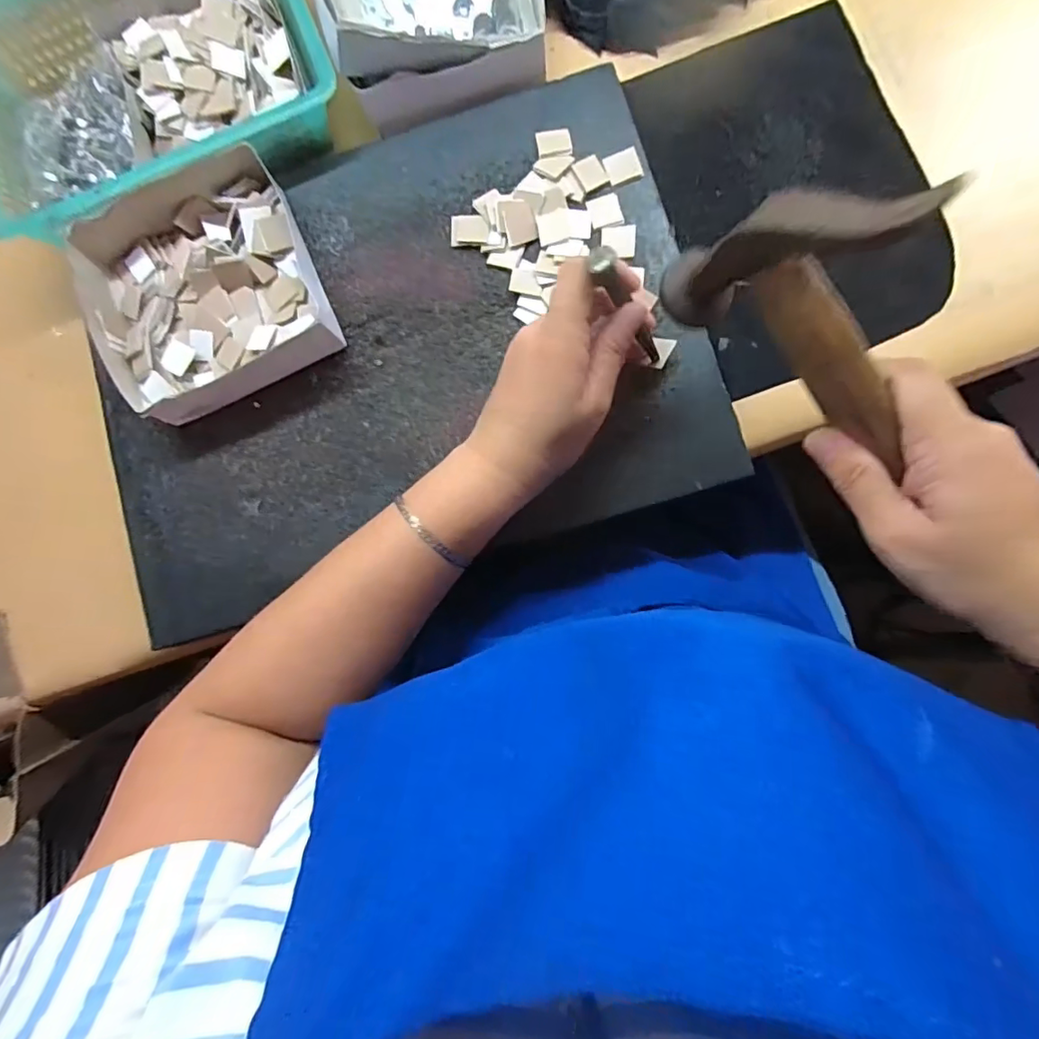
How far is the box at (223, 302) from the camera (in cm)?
35.5
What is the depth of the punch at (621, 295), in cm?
29.3
